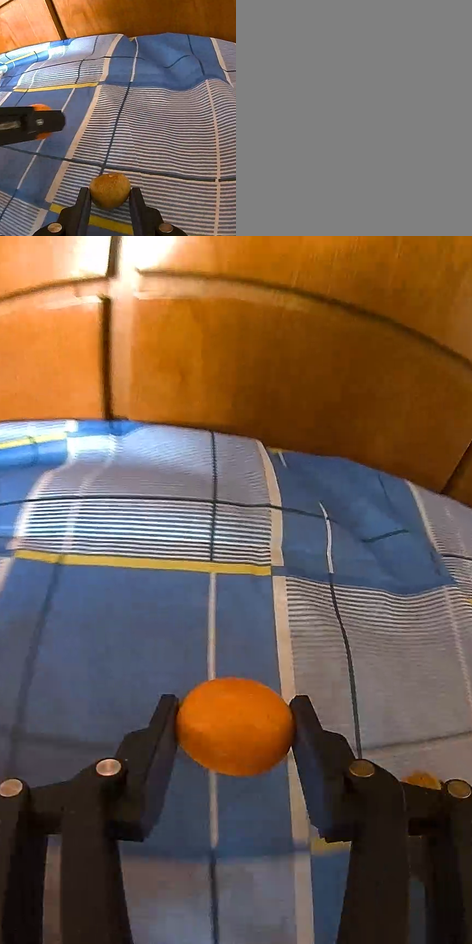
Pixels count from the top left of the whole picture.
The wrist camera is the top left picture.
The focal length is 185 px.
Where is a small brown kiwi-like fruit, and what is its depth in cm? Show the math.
Location: (110, 191)
Edge pixels: (90, 193), (130, 189)
Size in pixels = √((130 − 90)² + (193 − 189)²) = 40 px
True size ≈ 2.5 cm
Depth = focal length × true size ÷ size in pixels = 185 × 2.5 ÷ 40 = 11.6 cm
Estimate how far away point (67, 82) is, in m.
0.25
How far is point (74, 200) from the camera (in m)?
0.14
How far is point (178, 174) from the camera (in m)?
0.13
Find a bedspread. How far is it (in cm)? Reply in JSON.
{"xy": [173, 129], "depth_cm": 15.8}
